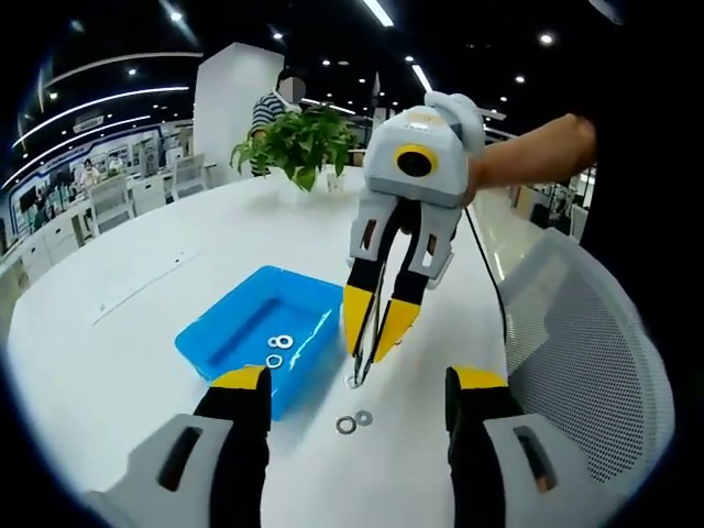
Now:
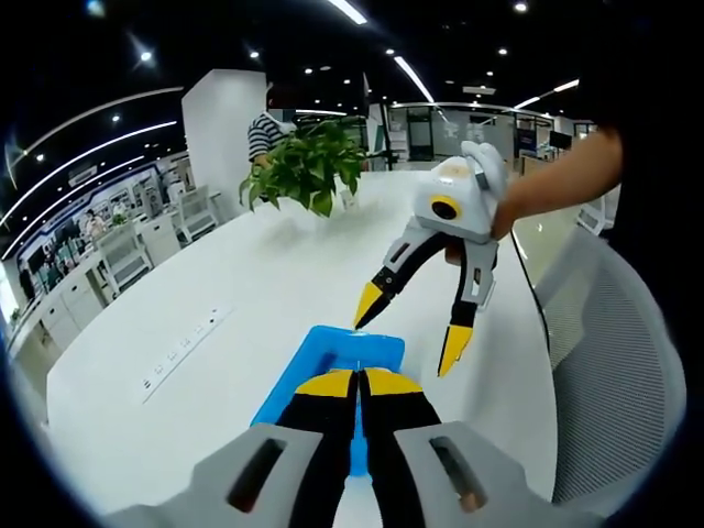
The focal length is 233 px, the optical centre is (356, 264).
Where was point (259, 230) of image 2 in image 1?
[243, 196]
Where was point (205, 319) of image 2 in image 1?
[171, 259]
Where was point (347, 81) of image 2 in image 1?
[362, 81]
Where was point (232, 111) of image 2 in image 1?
[244, 87]
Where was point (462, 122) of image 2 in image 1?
hidden
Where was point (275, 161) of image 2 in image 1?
[271, 131]
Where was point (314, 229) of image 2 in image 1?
[294, 202]
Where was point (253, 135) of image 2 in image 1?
[257, 111]
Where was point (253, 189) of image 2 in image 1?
[244, 153]
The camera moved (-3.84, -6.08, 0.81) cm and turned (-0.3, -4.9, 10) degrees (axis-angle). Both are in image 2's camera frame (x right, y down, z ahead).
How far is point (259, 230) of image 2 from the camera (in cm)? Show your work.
Match in image 1: (243, 196)
Lens distortion: too large to triangulate
Estimated depth ≈ 83.8 cm
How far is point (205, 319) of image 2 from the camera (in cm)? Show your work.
Match in image 1: (171, 259)
Lens distortion: too large to triangulate
Estimated depth ≈ 39.9 cm
